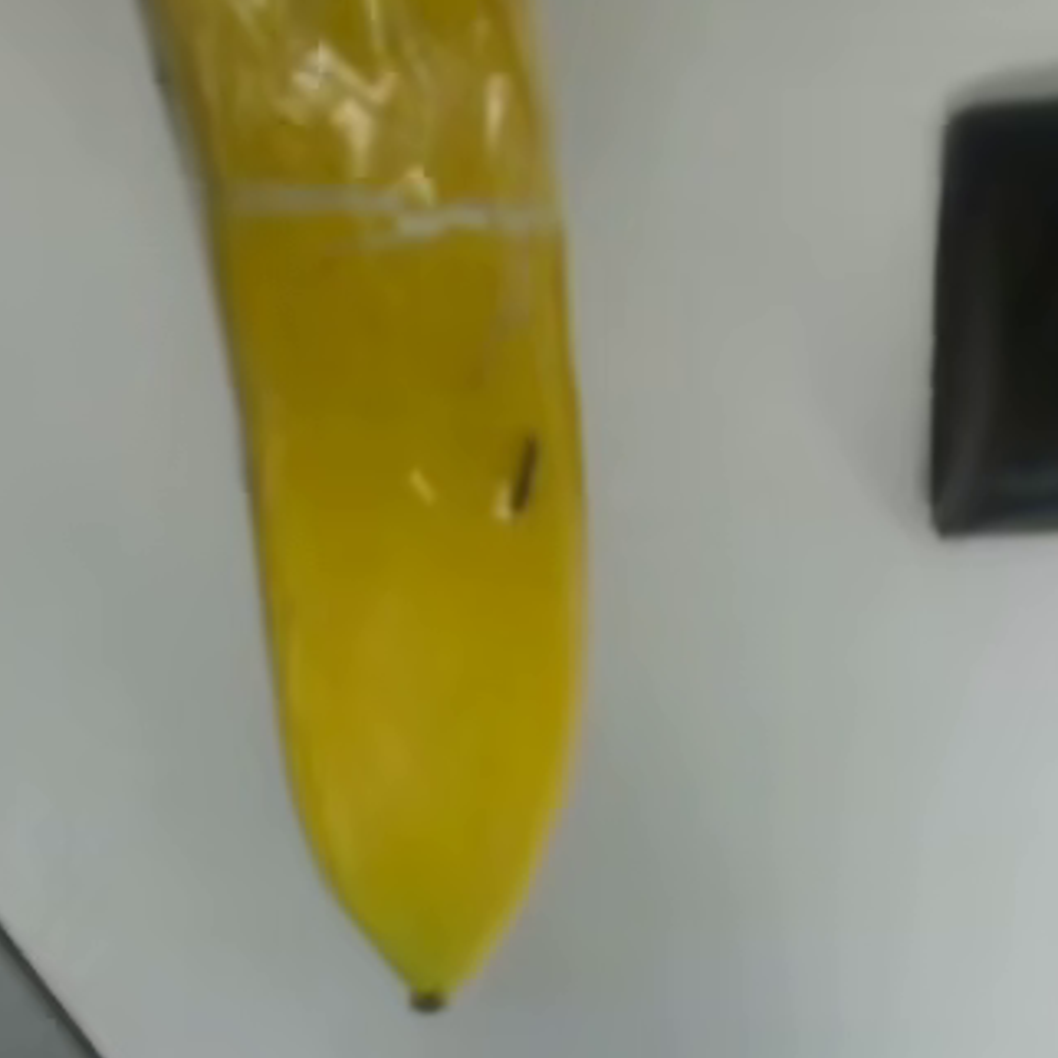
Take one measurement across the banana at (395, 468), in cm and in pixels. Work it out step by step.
True span ≈ 5.8 cm
Opposite edges: (249, 496), (579, 435)
Span in pixels = √((579 − 249)² + (496 − 435)²) = 336 px
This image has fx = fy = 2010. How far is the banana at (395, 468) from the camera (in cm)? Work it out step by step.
Distance = focal length × true span ÷ span in pixels = 2010 × 5.8 ÷ 336 = 34.7 cm
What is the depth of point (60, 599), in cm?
36.5
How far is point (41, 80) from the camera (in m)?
0.349
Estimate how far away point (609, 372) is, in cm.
35.1
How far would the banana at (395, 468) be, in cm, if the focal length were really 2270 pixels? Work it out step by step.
Distance = focal length × true span ÷ span in pixels = 2270 × 5.8 ÷ 336 = 39.2 cm
